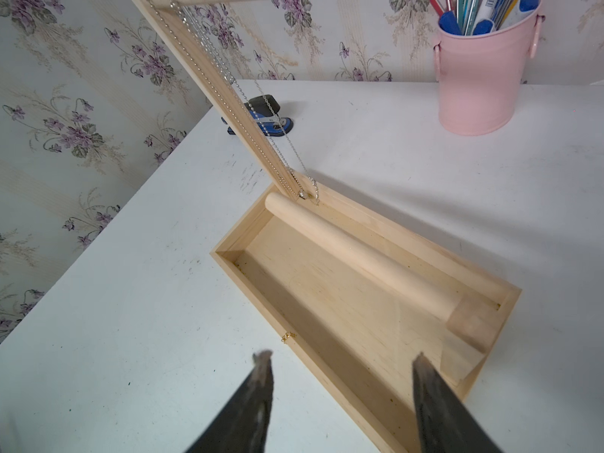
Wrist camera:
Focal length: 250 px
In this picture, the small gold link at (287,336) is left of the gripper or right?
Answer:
left
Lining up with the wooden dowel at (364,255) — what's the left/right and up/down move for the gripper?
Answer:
1.3 cm right / 1.7 cm up
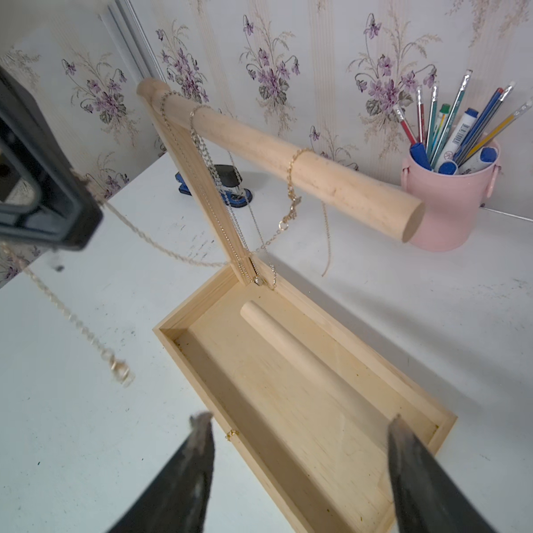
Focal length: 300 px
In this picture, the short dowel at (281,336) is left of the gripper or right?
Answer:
left
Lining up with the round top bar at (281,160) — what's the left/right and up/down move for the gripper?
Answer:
0.8 cm left / 6.4 cm up
